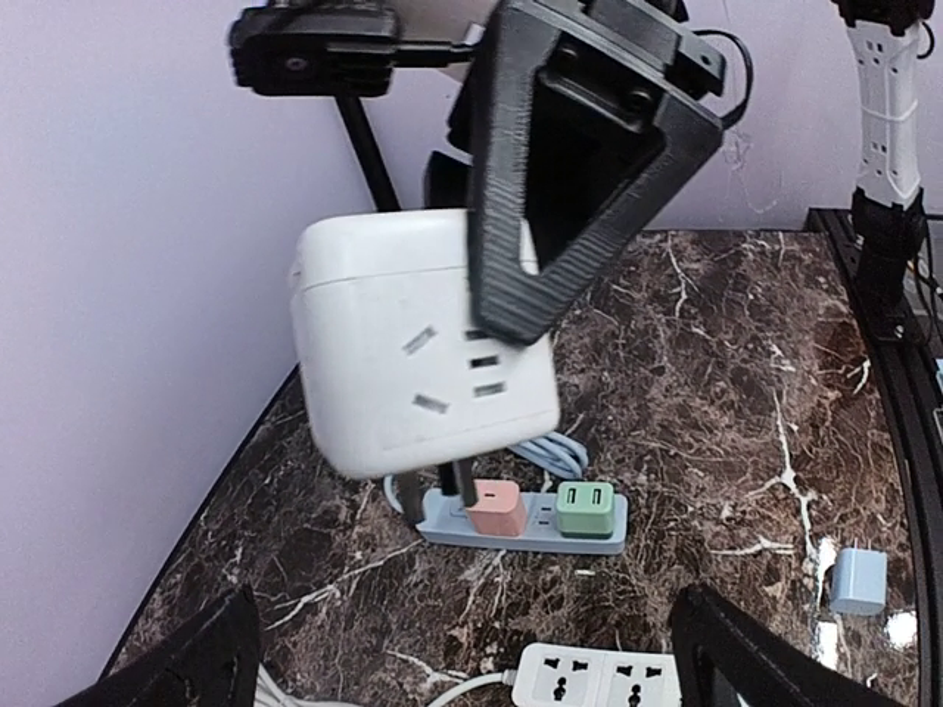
how far forward along the gripper's axis is the white power strip located at [557, 676] relative to the finger tips
(A) 11.0 cm (B) 5.2 cm (C) 1.2 cm (D) 2.5 cm
Answer:
A
Say how far the tool tip is from the green adapter located at [584, 501].
(A) 10.4 cm (B) 41.4 cm (C) 16.5 cm (D) 26.1 cm
Answer:
D
Do I correct left or right to get aligned with the pink charger located at [498, 514]?
(A) left (B) right
Answer:
B
Where does the white power strip located at [557, 676] lie vertically with respect to the gripper's line of approach, according to the wrist camera?
(A) up 22.1 cm (B) down 22.1 cm
Answer:
B
Tell me the sideways offset of the white power strip located at [557, 676] relative to the end effector.
(A) left 6.2 cm (B) right 6.2 cm
Answer:
B
how much further forward from the fingertips to the pink charger located at [498, 514]
(A) 76.4 cm (B) 11.4 cm (C) 21.5 cm (D) 40.5 cm
Answer:
C
